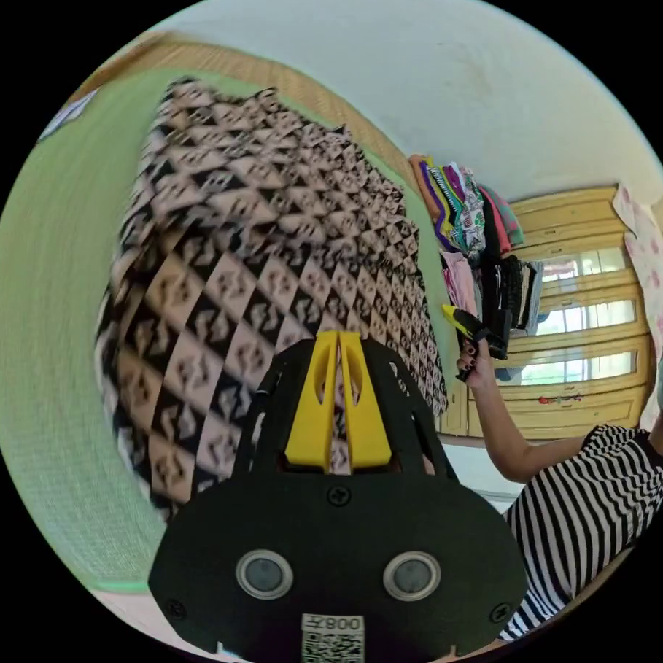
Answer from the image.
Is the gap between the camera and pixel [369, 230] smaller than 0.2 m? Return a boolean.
False

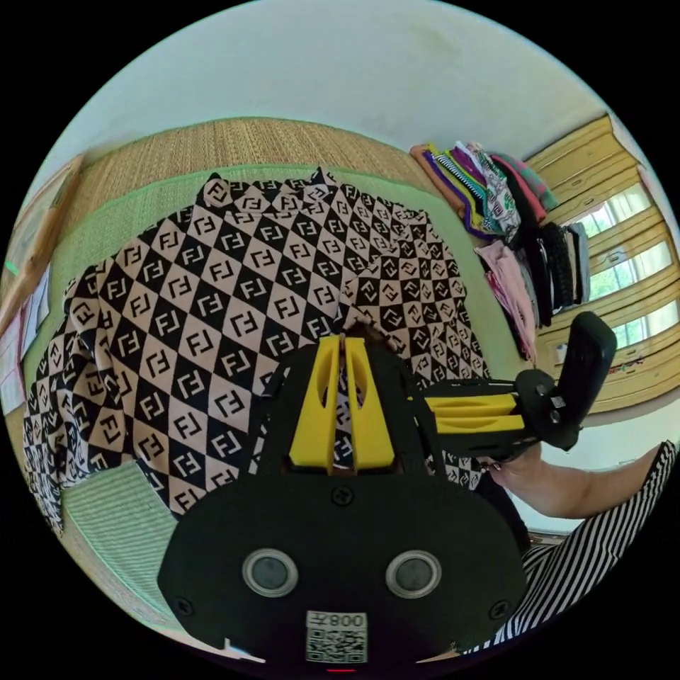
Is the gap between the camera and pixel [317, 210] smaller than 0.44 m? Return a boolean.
True

